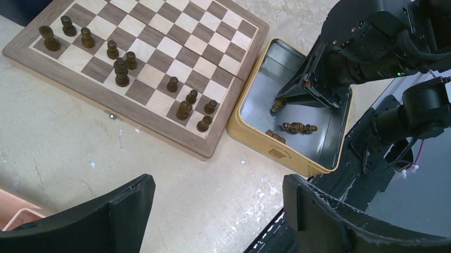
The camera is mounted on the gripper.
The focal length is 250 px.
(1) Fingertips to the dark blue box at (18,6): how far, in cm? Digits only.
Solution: 35.7
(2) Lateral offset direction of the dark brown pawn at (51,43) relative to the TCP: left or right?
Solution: left
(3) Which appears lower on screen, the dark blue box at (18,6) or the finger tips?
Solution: the finger tips
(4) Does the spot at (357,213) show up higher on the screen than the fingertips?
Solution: no
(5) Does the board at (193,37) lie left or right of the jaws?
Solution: left
